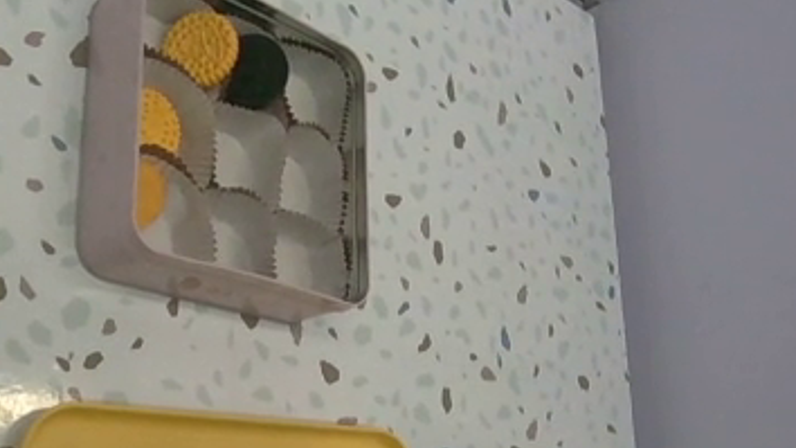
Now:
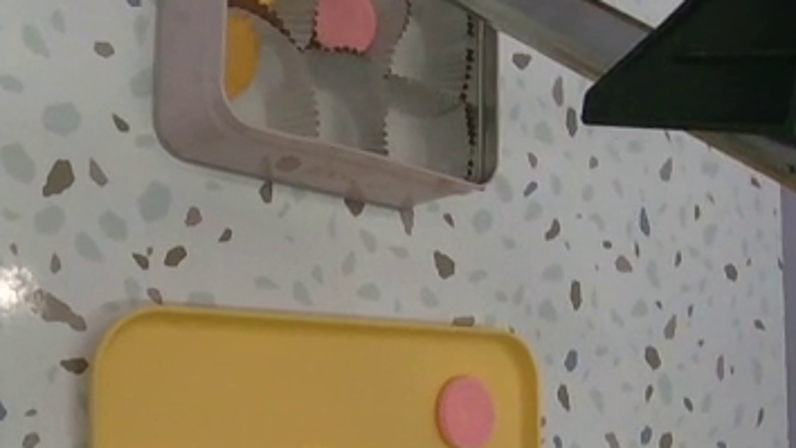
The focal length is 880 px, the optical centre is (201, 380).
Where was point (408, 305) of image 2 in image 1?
[297, 406]
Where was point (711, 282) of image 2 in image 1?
[566, 391]
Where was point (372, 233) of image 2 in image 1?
[265, 343]
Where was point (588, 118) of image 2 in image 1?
moved
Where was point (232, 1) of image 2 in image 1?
[144, 148]
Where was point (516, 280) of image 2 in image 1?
[393, 386]
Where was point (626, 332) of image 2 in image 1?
[492, 433]
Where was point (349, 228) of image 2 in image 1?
[245, 339]
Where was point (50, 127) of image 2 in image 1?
out of view
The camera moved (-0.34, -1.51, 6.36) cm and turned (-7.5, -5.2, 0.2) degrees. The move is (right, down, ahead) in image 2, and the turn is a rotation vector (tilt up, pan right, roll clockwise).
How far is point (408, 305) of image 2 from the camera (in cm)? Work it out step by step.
Same point in image 1: (297, 406)
Lens distortion: small
Without the rotation = (297, 406) rotated by (7.5, 5.2, -0.2) degrees = (380, 289)
Disparity in x = 380 − 408 = -28 px
Pixels from centre = 380 − 201 = 179 px
Depth = (focal length × move right − pixels from centre × move ahead) ÷ disparity = (880 × (-0.34) − 179 × 6.36) ÷ (-28) = (-299.2 − 1138.44) ÷ (-28) = -1437.64 ÷ (-28) = 51.3 cm
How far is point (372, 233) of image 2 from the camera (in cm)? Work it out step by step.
Same point in image 1: (265, 343)
Lens distortion: small
Without the rotation = (265, 343) rotated by (7.5, 5.2, -0.2) degrees = (347, 225)
Disparity in x = 347 − 372 = -25 px
Pixels from centre = 347 − 201 = 146 px
Depth = (focal length × move right − pixels from centre × move ahead) ÷ disparity = (880 × (-0.34) − 146 × 6.36) ÷ (-25) = (-299.2 − 928.56) ÷ (-25) = -1227.76 ÷ (-25) = 49.1 cm
